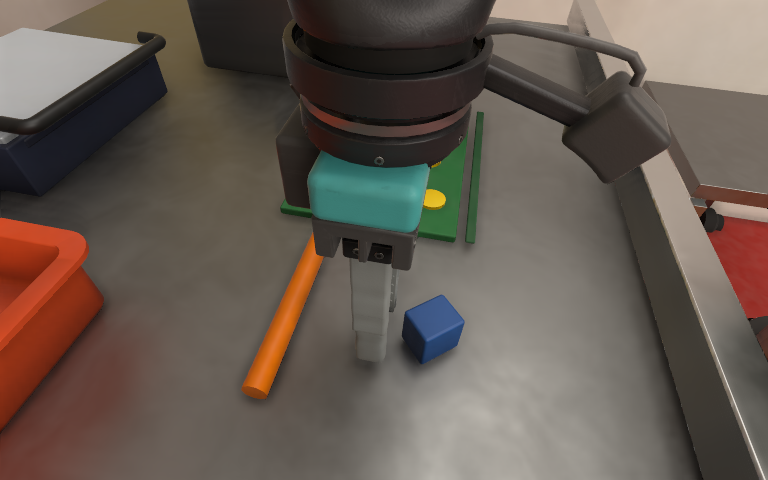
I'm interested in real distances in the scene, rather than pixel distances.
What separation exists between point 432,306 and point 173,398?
16.3 centimetres

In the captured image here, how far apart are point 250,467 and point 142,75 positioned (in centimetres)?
42.2

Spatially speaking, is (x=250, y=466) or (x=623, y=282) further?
(x=623, y=282)

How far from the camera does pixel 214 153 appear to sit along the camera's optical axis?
416 mm

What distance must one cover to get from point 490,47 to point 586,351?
0.223 meters

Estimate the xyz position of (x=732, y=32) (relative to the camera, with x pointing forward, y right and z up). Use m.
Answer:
(1.255, 1.046, 0.623)

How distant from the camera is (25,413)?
0.776 ft

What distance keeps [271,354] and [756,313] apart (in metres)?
1.705

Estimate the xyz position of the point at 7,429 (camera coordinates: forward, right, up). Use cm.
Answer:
(23.0, -20.7, -10.4)

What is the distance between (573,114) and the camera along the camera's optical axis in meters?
0.135

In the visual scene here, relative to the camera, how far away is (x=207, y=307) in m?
0.290

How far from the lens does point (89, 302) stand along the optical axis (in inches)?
10.69

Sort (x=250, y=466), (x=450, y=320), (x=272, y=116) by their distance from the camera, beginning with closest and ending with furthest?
(x=250, y=466) → (x=450, y=320) → (x=272, y=116)

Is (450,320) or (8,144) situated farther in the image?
(8,144)

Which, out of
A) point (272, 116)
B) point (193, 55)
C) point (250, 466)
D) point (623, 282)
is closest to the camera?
point (250, 466)

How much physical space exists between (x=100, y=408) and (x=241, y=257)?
12.9 centimetres

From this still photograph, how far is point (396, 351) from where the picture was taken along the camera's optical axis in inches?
10.75

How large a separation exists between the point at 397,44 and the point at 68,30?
2.385 ft

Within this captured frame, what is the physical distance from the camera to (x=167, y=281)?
0.999 ft

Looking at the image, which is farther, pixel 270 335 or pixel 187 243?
pixel 187 243

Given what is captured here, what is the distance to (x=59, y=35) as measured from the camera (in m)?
0.459

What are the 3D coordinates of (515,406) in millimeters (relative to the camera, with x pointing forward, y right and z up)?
(251, 79, -100)

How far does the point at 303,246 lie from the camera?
0.334m
